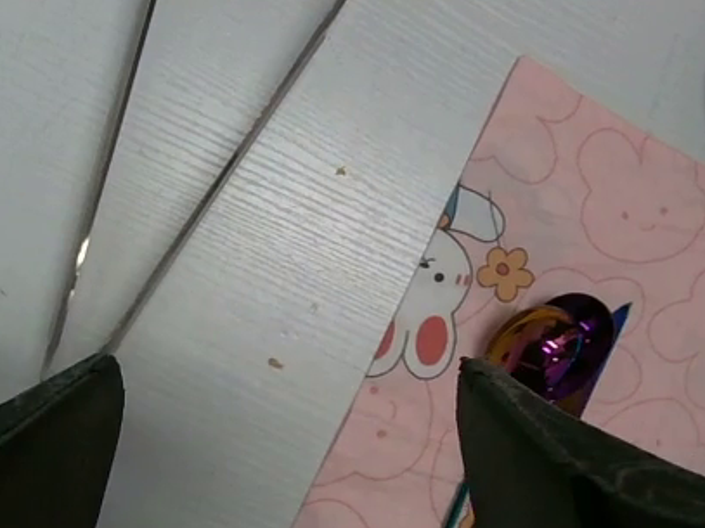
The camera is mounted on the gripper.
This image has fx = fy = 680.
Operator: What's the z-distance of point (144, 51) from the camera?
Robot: 0.283 m
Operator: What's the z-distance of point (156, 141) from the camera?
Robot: 0.284 m
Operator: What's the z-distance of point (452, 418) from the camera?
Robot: 0.315 m
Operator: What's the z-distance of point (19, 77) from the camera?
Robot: 0.270 m
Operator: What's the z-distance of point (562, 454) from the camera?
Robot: 0.090 m
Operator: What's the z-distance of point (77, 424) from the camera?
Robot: 0.117 m
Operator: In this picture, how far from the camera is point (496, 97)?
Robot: 0.325 m
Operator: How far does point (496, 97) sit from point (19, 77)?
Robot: 0.209 m
